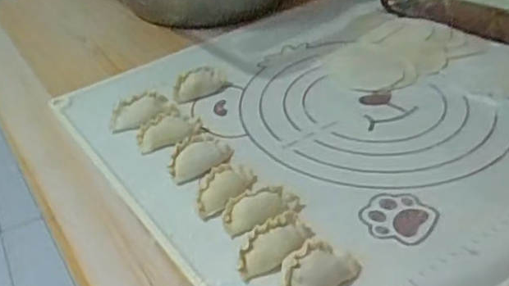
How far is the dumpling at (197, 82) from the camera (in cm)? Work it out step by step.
Opposite edges: (173, 94), (226, 75)
True size: about 5.4 cm
Size in the image = sqrt((226 - 173)^2 + (94 - 75)^2) = 56 px
Focal length: about 580 px
Distance = focal length * true size / size in the image = 580 * 5.4 / 56 = 55.9 cm
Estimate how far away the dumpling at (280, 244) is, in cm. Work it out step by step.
Opposite edges: (239, 272), (298, 218)
True size: about 5.3 cm
Size in the image = sqrt((298 - 239)^2 + (272 - 218)^2) = 80 px
Distance = focal length * true size / size in the image = 580 * 5.3 / 80 = 38.4 cm
